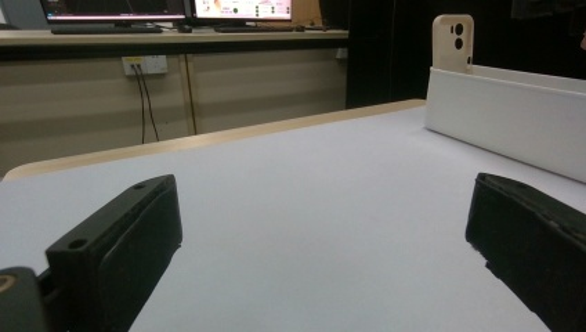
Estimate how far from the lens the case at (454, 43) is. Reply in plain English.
The depth is 18.2 inches.
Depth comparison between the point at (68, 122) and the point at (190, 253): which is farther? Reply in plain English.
Probably the point at (68, 122).
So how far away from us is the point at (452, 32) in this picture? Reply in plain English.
I'd say 18.2 inches.
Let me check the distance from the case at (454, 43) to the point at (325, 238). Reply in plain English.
That's roughly 15.7 inches.
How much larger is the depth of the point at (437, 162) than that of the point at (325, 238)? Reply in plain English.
About 5.1 inches.
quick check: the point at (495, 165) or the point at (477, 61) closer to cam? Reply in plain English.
The point at (495, 165) sits closer.
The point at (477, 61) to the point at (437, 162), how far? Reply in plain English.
The distance is about 36.1 inches.
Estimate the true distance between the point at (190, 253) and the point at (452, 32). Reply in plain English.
About 19.1 inches, straight-line.
